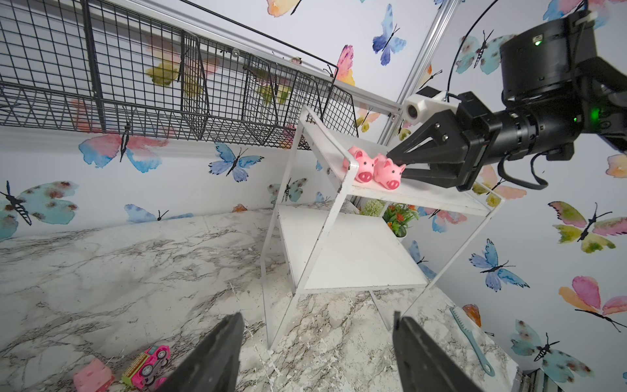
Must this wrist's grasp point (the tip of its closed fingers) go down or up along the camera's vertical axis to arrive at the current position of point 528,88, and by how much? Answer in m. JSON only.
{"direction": "up", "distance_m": 0.157}

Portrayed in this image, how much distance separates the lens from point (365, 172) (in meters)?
0.243

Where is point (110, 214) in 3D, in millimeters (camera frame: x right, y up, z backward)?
(-438, -29, -466)

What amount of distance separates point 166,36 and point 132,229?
0.372 meters

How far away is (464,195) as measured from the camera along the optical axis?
0.374 meters

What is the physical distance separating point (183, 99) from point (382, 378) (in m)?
0.635

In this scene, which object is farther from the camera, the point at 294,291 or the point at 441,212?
the point at 441,212

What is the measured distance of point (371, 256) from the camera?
0.441 meters

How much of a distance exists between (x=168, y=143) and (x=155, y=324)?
0.319m

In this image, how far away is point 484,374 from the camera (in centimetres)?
51.9

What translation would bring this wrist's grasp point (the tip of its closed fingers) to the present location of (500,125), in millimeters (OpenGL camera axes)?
(165, 113, -102)

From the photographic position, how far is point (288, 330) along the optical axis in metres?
0.437

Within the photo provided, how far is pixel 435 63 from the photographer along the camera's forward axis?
704mm

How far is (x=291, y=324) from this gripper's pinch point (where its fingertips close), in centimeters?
40.2

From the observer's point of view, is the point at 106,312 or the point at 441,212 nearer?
the point at 106,312

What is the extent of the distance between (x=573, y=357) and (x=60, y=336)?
1.053 metres

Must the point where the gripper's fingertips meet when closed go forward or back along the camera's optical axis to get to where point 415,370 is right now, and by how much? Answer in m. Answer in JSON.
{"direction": "back", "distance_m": 0.021}

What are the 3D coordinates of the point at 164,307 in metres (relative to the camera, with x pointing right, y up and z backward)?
(-0.270, -0.179, -0.389)

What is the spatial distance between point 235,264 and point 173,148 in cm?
27.2

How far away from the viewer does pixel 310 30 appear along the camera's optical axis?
19.25 inches

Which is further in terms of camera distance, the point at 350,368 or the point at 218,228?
the point at 218,228

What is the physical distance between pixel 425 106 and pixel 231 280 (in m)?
0.467

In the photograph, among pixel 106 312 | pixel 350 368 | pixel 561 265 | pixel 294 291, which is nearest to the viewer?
pixel 294 291

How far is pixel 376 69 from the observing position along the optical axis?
651 mm

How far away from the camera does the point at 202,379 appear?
0.068 metres

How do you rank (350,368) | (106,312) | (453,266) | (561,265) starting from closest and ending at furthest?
(106,312), (350,368), (561,265), (453,266)

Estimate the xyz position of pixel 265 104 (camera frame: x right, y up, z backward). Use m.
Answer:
(-0.117, 0.206, -0.507)
